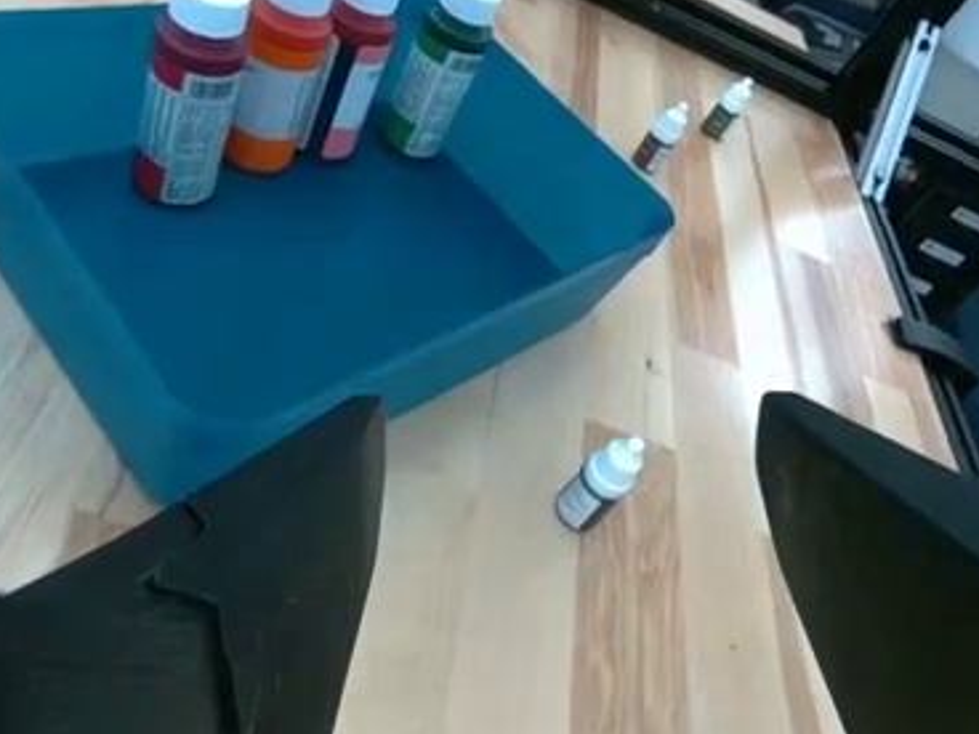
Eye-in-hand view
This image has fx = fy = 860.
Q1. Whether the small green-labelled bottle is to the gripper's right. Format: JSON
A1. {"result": false}

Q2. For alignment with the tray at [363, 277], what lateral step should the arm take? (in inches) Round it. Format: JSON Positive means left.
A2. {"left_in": 3}

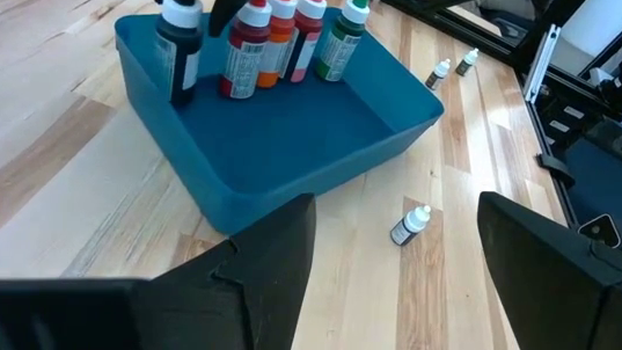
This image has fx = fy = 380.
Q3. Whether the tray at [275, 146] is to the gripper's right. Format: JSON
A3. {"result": false}

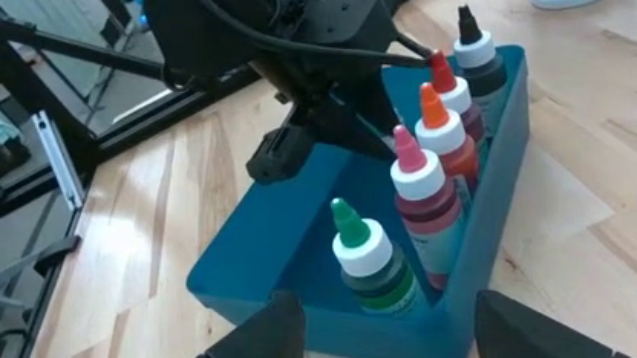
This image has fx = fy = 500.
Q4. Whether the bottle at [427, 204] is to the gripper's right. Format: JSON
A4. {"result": true}

